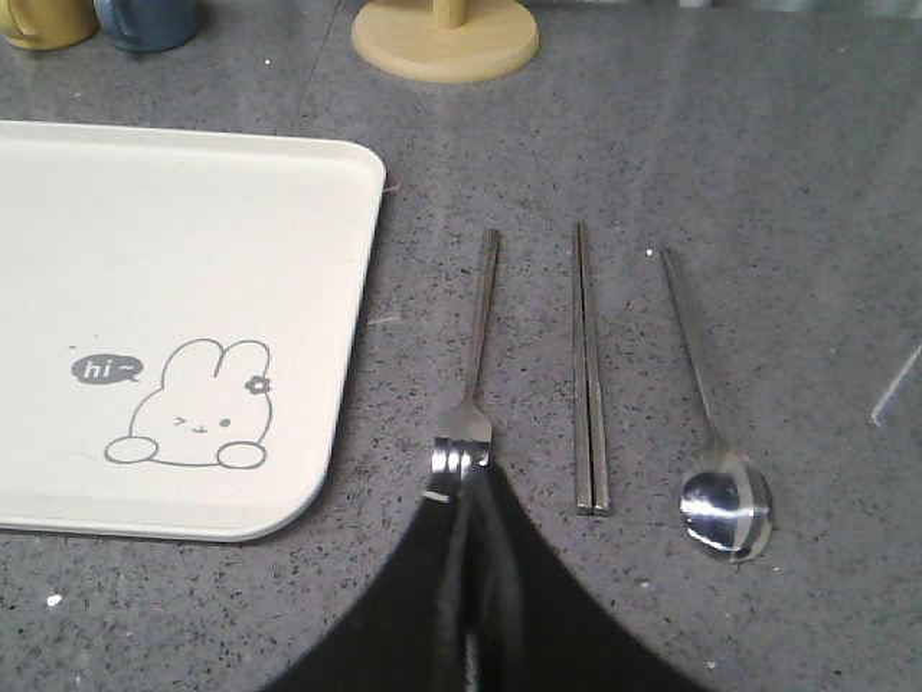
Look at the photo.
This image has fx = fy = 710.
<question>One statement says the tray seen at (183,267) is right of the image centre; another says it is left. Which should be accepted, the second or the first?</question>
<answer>the second</answer>
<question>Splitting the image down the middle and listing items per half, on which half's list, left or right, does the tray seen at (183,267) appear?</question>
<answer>left</answer>
